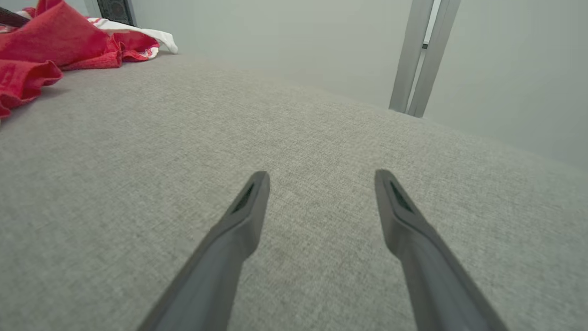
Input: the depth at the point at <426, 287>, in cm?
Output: 6.4
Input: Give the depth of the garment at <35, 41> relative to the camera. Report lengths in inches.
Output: 10.7
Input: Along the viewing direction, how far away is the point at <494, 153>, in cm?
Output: 19.2
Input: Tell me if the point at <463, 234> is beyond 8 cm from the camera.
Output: Yes.
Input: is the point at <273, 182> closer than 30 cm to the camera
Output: Yes.
